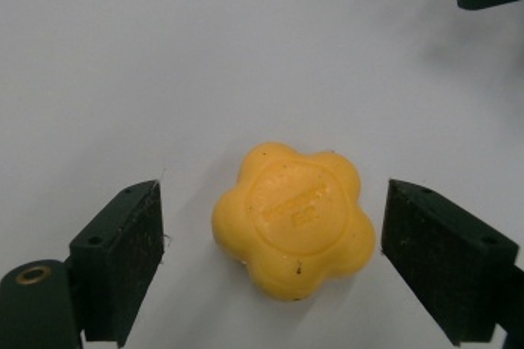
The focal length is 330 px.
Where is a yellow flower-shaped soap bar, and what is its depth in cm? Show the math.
Location: (293, 225)
Endpoints: (244, 159), (350, 274)
Span in the image = sqrt((350 - 244)**2 + (274 - 159)**2) = 156 px
True span ~ 6.0 cm
Depth = focal length * true span / span in the image = 330 * 6.0 / 156 = 12.7 cm
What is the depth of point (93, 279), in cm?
6.6
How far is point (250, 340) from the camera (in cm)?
13.7
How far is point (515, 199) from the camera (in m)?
0.161
